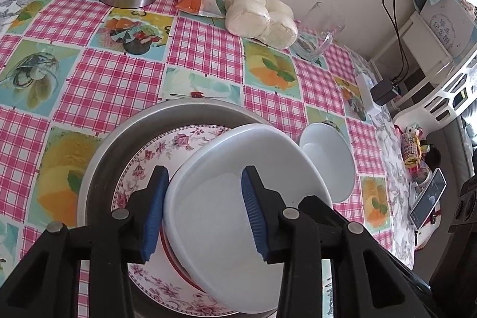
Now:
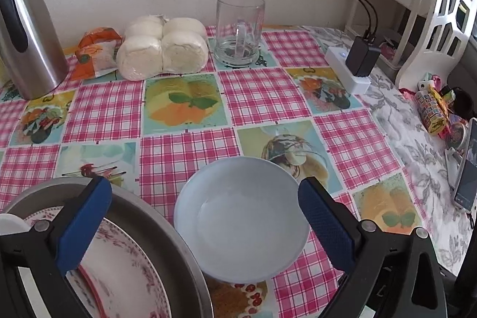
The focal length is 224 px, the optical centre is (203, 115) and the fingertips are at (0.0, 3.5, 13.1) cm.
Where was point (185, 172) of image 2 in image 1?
[276, 123]
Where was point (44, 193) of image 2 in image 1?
[190, 110]
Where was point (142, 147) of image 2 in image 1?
[245, 93]
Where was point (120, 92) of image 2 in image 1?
[222, 38]
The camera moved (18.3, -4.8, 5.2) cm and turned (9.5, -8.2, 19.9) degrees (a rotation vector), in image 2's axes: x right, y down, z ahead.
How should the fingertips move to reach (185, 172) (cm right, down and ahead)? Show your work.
Same point in image 1: (276, 123)
Lens distortion: small
With the camera's turn undone = (276, 123) rotated by (-9.5, 8.2, -19.9) degrees = (319, 128)
Shift in x = 319 − 185 = 134 px
Pixels from centre = 319 − 203 = 116 px
Depth = (focal length × move right − pixels from centre × move ahead) / shift = (224 × 18.3 − 116 × 5.2) / 134 = (4099.2 − 603.2) / 134 = 3496 / 134 = 26.1 cm
Right of the camera ≈ -2.1 cm
Down from the camera ≈ 6.9 cm
From the fingertips = (right, down, depth) − fingertips = (-2.1, 6.9, 26.1) − (0.0, 3.5, 13.1) = (-2.1, 3.4, 13.0) cm
Would closing now pinch that exact spot? no
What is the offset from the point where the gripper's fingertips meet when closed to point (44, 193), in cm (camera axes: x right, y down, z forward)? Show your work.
Same point in image 1: (190, 110)
Lens distortion: too large to triangulate
Depth ≈ 17.0 cm
Right of the camera ≈ -15.7 cm
Down from the camera ≈ 7.8 cm
From the fingertips = (right, down, depth) − fingertips = (-15.7, 7.8, 17.0) − (0.0, 3.5, 13.1) = (-15.7, 4.3, 3.9) cm
Would closing now pinch that exact spot? no
